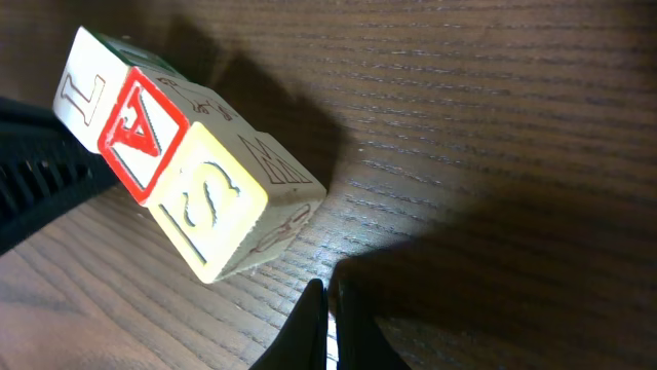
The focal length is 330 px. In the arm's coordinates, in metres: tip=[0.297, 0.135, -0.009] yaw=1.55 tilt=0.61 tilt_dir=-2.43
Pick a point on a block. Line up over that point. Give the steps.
Block: at (238, 195)
Where the gripper would land: (332, 300)
Offset right in the image ≈ -0.010 m
Offset up in the image ≈ 0.031 m
Image right, in the arm's axes = (cos(yaw), sin(yaw)) = (cos(1.55), sin(1.55)) = (0.021, 1.000)
Image up, in the arm's axes = (-sin(yaw), cos(yaw)) = (-1.000, 0.021)
Move = offset right × image right + offset up × image up = -0.010 × (0.021, 1.000) + 0.031 × (-1.000, 0.021) = (-0.031, -0.009) m
Goal = tip + move = (0.297, 0.135) + (-0.031, -0.009) = (0.266, 0.126) m
Length of the move = √((-0.031)² + (-0.009)²) = 0.032 m
Lined up before the move (within 0.02 m)? 0.032 ≥ 0.02, so no
